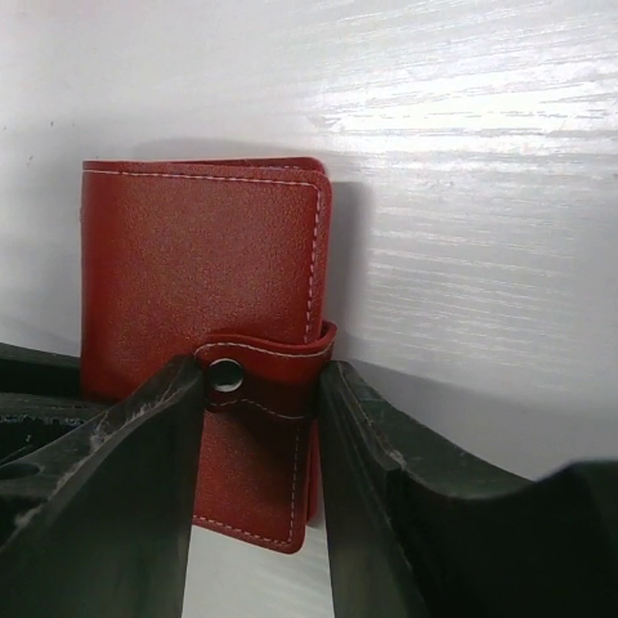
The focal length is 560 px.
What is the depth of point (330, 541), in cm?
12.4
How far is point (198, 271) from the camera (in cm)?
14.6
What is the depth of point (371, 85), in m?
0.137
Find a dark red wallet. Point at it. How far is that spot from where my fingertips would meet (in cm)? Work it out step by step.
Where the fingertips would meet: pixel (260, 375), depth ≈ 14.9 cm
Dark red wallet: pixel (204, 231), depth ≈ 14.4 cm
Ahead = object depth − fingertip depth = 14.4 − 14.9 = -0.5 cm
Right of the fingertips ≈ -1.5 cm
Down from the fingertips ≈ -3.8 cm
Distance = √(ahead² + right² + down²) = √((-0.5)² + (-1.5)² + (-3.8)²) = 4.1 cm
